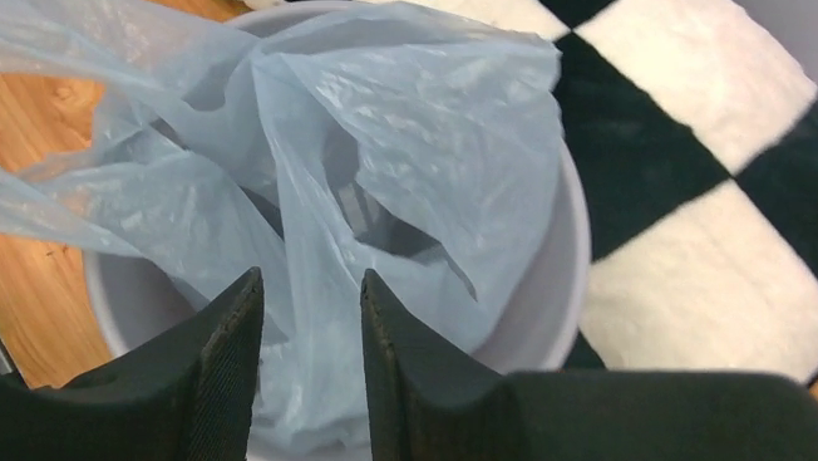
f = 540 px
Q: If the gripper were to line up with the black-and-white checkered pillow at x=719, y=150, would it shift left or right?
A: Confirmed: right.
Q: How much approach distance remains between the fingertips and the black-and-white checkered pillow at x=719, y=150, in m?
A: Something like 0.187 m.
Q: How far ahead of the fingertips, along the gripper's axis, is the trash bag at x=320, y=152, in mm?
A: Around 107 mm to go.
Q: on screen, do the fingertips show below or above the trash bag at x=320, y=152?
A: In the photo, the fingertips are below the trash bag at x=320, y=152.
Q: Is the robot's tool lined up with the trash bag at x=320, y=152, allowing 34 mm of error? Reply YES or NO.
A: NO
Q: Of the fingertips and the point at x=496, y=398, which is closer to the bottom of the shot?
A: The point at x=496, y=398 is closer to the bottom edge than the fingertips.
